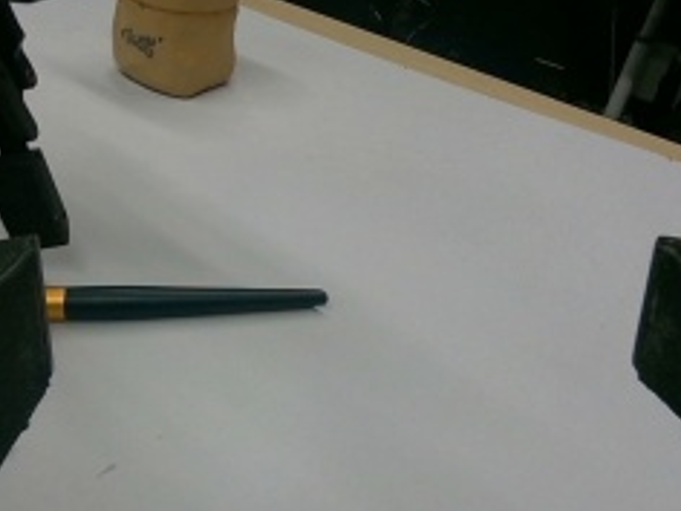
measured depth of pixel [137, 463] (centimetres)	20
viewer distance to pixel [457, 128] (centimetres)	42
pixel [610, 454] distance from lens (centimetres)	23
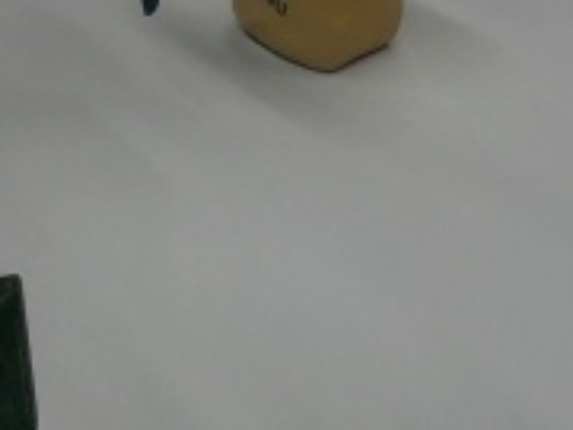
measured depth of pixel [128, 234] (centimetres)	25
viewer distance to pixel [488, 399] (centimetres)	20
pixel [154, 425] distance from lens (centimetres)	19
